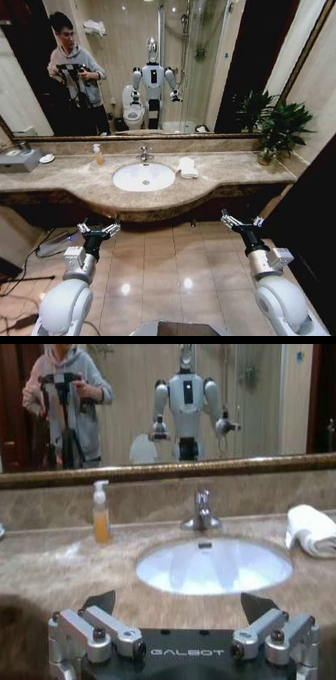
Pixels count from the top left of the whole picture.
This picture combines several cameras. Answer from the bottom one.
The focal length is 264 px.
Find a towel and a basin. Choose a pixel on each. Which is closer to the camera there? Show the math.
Towel: pixel (317, 531), depth ≈ 71.3 cm
Basin: pixel (215, 565), depth ≈ 80.1 cm
Compare the depths: 71.3 < 80.1
Closer to the camera: towel
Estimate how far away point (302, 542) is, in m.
0.740
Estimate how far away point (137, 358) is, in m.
2.989
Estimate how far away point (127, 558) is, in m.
0.783
